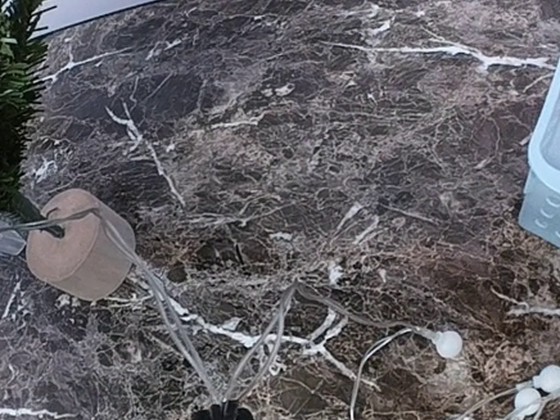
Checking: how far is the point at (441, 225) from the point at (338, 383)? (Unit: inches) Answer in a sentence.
Measured point to point, the point at (441, 225) and the point at (338, 383) are 4.6 in apart.
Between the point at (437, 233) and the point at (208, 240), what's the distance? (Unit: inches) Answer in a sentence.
Going straight from the point at (437, 233) to the point at (208, 240) covers 6.3 in.
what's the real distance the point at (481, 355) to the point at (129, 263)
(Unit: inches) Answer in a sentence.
The segment joining the point at (481, 355) and the point at (129, 263) has a length of 10.1 in.
